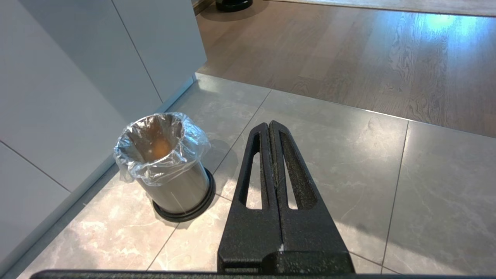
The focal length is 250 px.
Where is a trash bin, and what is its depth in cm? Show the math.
Pixel: (162, 145)
Endpoints: (129, 124), (211, 201)
Span in the image = sqrt((211 - 129)**2 + (201 - 124)**2) = 112 px
Physical span ~ 36.0 cm
Distance = focal length * physical span / span in the image = 250 * 36.0 / 112 = 80.4 cm
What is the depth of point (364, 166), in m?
0.855
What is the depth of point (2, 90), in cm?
60.4
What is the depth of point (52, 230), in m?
0.855
